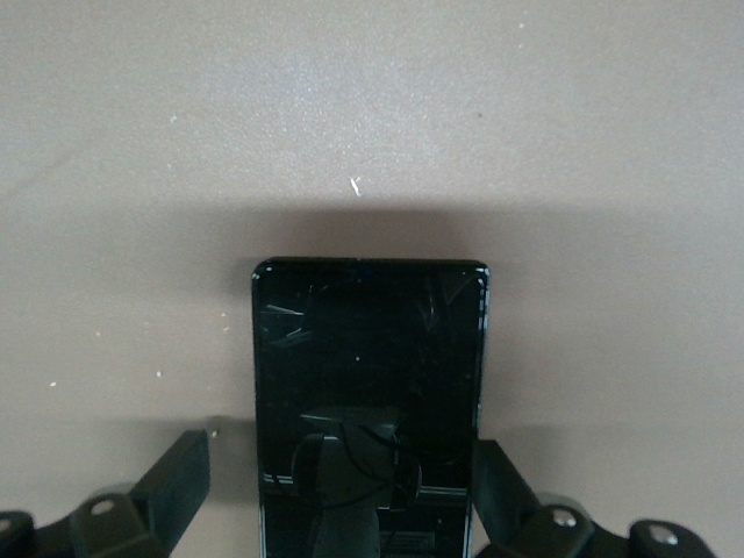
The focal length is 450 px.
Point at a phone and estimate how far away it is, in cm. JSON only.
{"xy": [367, 345], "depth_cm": 13.4}
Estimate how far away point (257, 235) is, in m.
0.142
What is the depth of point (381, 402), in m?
0.137
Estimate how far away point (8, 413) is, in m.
0.156
